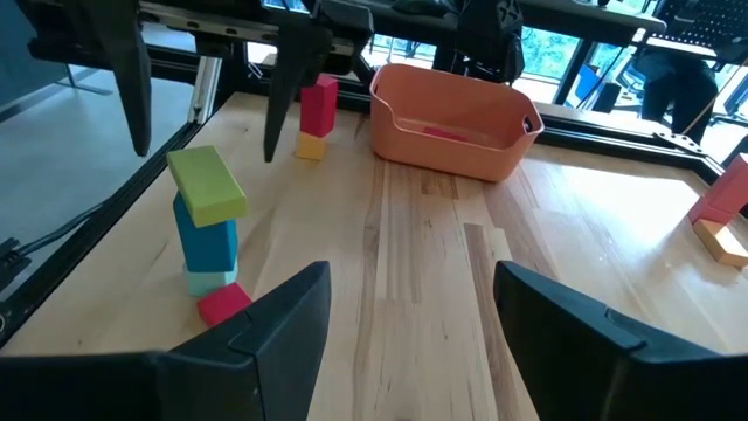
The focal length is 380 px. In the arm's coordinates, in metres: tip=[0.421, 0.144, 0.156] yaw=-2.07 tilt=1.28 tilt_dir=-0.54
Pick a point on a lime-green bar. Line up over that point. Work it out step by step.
Lime-green bar: at (206, 183)
Going straight down, the gripper lands: below the image
Error right in the image ≈ -0.106 m
Error up in the image ≈ 0.109 m
Image right, in the arm's axes = (cos(yaw), sin(yaw)) = (cos(-2.07), sin(-2.07)) = (-0.479, -0.878)
Image up, in the arm's axes = (-sin(yaw), cos(yaw)) = (0.878, -0.479)
Move = error right * image right + error up * image up = -0.106 * (-0.479, -0.878) + 0.109 * (0.878, -0.479) = (0.146, 0.041) m
New position = tip + move = (0.421, 0.144) + (0.146, 0.041) = (0.567, 0.185) m
Distance to move = sqrt(0.146^2 + 0.041^2) = 0.152 m
Lined up before moving (within 0.02 m)? 0.152 >= 0.02, so no
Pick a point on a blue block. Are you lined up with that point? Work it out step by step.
Blue block: at (209, 243)
Going straight down, the gripper lands: below the image
Error right in the image ≈ -0.108 m
Error up in the image ≈ 0.106 m
Image right, in the arm's axes = (cos(yaw), sin(yaw)) = (cos(-2.07), sin(-2.07)) = (-0.479, -0.878)
Image up, in the arm's axes = (-sin(yaw), cos(yaw)) = (0.878, -0.479)
Move = error right * image right + error up * image up = -0.108 * (-0.479, -0.878) + 0.106 * (0.878, -0.479) = (0.145, 0.044) m
New position = tip + move = (0.421, 0.144) + (0.145, 0.044) = (0.566, 0.188) m
Distance to move = sqrt(0.145^2 + 0.044^2) = 0.152 m
Lined up (within 0.02 m)? 0.152 >= 0.02, so no
